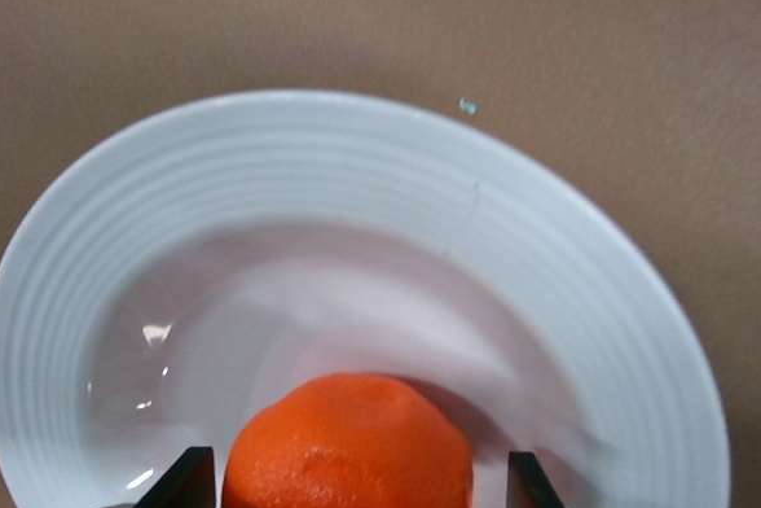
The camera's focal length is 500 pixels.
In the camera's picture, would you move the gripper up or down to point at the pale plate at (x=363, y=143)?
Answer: Needs to go up.
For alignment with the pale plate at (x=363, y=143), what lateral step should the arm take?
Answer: For the pale plate at (x=363, y=143): 0.4 centimeters to the right.
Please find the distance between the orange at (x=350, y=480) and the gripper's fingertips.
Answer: It measures 5.2 centimeters.
